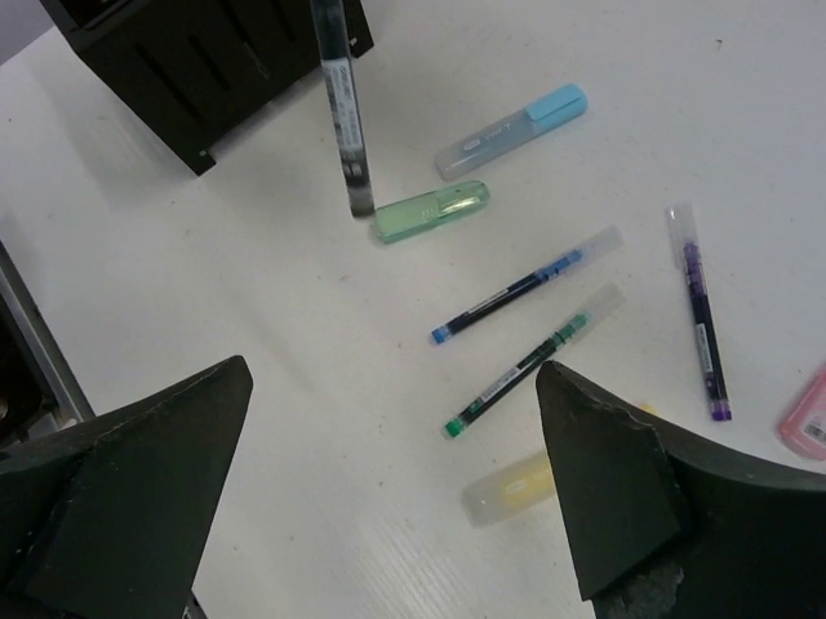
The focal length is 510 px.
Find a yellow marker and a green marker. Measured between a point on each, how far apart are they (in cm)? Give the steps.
Yellow marker: at (516, 488), depth: about 29.4 cm
Green marker: at (434, 214), depth: about 35.8 cm
Gap in the image plane: about 17.8 cm
Depth gap = 35.8 - 29.4 = 6.4 cm
Straight-line distance = sqrt(gap in the image plane^2 + depth gap^2) = sqrt(17.8^2 + 6.4^2) = 18.9 cm
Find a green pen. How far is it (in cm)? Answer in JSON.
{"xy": [528, 361], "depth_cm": 31.8}
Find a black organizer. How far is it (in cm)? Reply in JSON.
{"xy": [192, 71], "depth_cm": 35.2}
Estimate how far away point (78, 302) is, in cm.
40.5
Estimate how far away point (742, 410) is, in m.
0.293
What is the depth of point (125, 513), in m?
0.087
